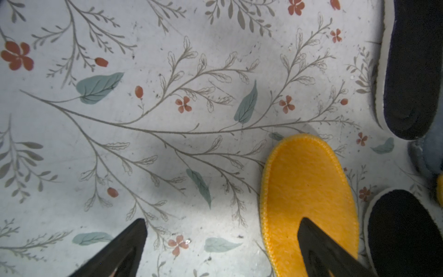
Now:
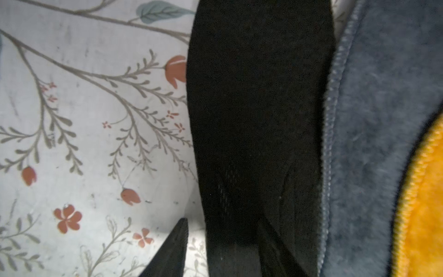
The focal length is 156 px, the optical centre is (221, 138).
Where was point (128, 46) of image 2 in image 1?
out of view
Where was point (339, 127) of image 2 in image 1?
out of view
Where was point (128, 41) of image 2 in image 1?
out of view
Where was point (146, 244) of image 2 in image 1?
[336, 42]
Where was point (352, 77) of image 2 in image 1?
out of view
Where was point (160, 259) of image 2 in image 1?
on the gripper
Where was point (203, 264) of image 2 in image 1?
[366, 69]
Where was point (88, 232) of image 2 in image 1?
[304, 19]
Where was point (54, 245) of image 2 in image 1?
[282, 21]
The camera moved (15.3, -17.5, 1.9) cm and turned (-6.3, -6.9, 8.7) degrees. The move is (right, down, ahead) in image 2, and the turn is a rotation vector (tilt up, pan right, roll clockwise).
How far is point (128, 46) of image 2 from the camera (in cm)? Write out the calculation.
Same point in image 1: out of view, so can't triangulate
Depth: about 8.4 cm
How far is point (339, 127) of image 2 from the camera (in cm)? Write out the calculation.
Same point in image 1: out of view, so can't triangulate
Depth: about 8.4 cm
